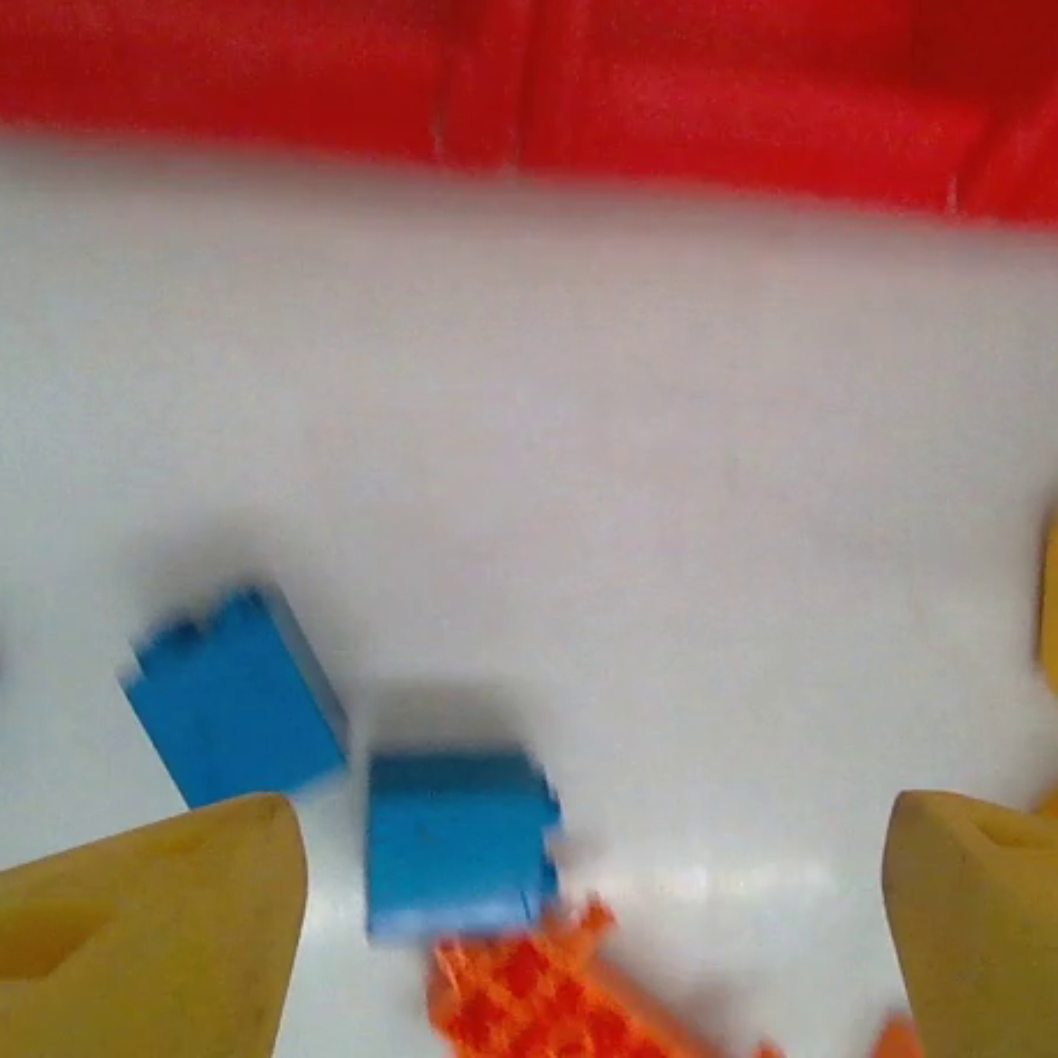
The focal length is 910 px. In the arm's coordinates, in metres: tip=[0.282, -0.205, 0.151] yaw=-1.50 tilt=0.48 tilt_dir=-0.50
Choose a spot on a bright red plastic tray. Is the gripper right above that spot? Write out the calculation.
Bright red plastic tray: pixel (531, 86)
Where the gripper would land: (443, 620)
Error right in the picture ≈ 0.015 m
Error up in the picture ≈ 0.111 m
Picture right, in the arm's axes = (cos(yaw), sin(yaw)) = (cos(-1.50), sin(-1.50)) = (0.071, -0.997)
Picture up, in the arm's axes = (-sin(yaw), cos(yaw)) = (0.997, 0.071)
Move = error right × picture right + error up × picture up = 0.015 × (0.071, -0.997) + 0.111 × (0.997, 0.071) = (0.112, -0.007) m
Target = tip + move = (0.282, -0.205) + (0.112, -0.007) = (0.394, -0.212) m
Length of the move = √(0.112² + (-0.007)²) = 0.112 m
Lined up (within 0.02 m)? 0.112 ≥ 0.02, so no
